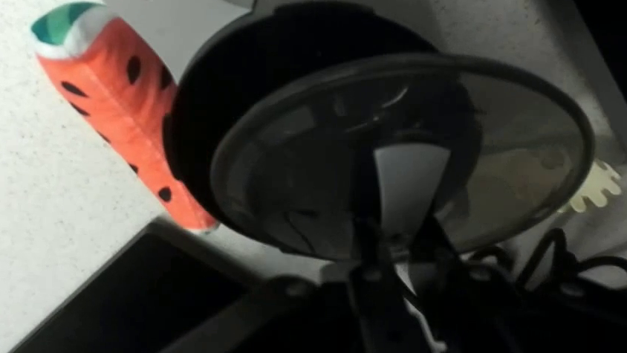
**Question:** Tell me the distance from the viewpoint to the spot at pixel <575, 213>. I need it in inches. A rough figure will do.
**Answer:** about 13in

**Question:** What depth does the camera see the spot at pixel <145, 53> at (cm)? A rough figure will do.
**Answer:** about 22cm

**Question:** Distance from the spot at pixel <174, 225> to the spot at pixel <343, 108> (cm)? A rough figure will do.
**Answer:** about 24cm

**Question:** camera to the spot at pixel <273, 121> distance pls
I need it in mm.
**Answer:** about 140mm

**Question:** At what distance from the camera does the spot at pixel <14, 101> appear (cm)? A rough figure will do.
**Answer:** about 29cm

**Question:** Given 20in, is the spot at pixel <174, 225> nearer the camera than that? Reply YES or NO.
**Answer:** YES

